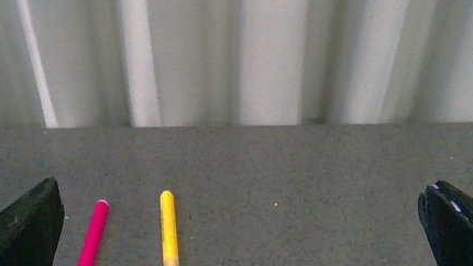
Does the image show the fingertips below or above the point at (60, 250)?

Above.

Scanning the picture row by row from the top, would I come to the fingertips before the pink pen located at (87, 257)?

Yep.

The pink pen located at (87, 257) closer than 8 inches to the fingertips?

Nope.

